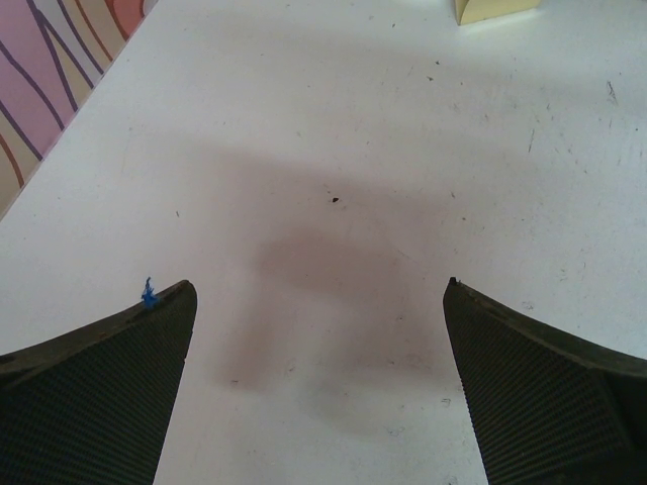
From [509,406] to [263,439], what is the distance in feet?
0.378

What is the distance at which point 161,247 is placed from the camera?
215mm

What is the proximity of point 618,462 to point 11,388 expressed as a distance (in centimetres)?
9.9

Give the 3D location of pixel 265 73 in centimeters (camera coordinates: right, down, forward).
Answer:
(-3.7, -10.8, 25.2)

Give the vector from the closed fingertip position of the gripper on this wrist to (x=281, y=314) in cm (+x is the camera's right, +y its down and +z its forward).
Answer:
(-1.9, 1.8, 4.5)

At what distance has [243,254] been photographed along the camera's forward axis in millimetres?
208

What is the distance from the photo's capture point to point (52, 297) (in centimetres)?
21.1

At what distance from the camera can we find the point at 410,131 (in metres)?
0.225

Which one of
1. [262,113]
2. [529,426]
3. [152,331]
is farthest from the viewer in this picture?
[262,113]

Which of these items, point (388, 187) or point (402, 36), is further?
point (402, 36)

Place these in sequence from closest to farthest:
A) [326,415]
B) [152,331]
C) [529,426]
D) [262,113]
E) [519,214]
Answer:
[529,426], [152,331], [326,415], [519,214], [262,113]

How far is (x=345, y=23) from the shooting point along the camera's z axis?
261 millimetres

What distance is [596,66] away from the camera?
22.8 centimetres

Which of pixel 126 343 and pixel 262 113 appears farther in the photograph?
pixel 262 113

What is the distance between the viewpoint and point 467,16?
24.5 centimetres

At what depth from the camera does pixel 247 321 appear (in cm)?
19.5

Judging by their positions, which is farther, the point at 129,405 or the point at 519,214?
the point at 519,214

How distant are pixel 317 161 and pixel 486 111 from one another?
0.328 ft

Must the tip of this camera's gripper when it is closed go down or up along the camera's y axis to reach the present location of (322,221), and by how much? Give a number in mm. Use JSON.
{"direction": "up", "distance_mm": 29}

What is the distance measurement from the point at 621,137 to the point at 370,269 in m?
0.153

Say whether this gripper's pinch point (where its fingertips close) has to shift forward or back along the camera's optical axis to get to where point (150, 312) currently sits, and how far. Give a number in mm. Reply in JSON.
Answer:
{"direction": "back", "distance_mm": 37}

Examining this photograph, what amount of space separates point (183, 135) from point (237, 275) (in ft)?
0.323

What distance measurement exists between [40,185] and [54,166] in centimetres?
1.4

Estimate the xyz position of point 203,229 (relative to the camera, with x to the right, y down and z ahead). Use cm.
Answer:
(-6.5, -0.7, 21.6)

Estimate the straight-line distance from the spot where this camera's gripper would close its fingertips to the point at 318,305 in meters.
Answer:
0.046

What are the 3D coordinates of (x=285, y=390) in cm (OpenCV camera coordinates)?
(-1.7, 6.8, 18.1)

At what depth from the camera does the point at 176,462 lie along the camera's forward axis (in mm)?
175
